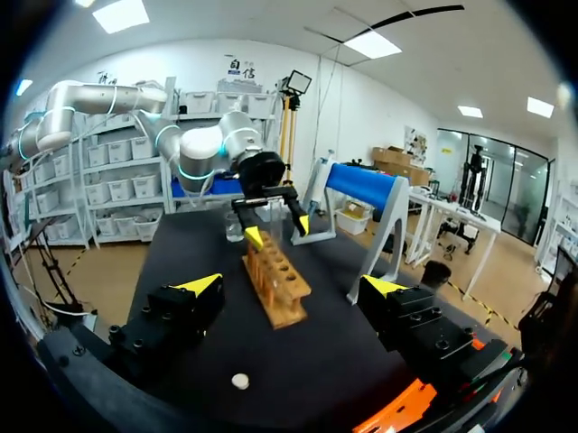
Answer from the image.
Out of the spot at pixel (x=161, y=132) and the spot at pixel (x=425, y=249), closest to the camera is the spot at pixel (x=161, y=132).
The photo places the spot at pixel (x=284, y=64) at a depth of 214 cm.
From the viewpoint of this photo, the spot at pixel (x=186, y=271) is 42 cm away.
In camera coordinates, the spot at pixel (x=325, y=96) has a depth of 256 cm.
